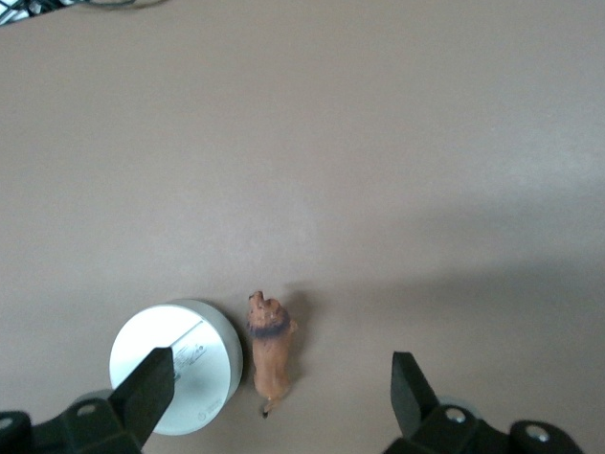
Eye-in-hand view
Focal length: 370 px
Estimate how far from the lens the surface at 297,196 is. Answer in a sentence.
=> In camera coordinates, the surface at 297,196 has a depth of 35.3 centimeters.
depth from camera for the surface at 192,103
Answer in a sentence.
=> From where the picture was taken, the surface at 192,103 is about 37.0 centimeters away.
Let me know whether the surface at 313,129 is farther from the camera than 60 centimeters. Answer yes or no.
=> no
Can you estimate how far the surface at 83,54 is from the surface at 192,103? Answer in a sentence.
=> The Euclidean distance from the surface at 192,103 to the surface at 83,54 measures 13.4 centimeters.
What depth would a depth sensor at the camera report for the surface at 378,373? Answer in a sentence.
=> The surface at 378,373 lies at roughly 33.9 centimeters from the camera.
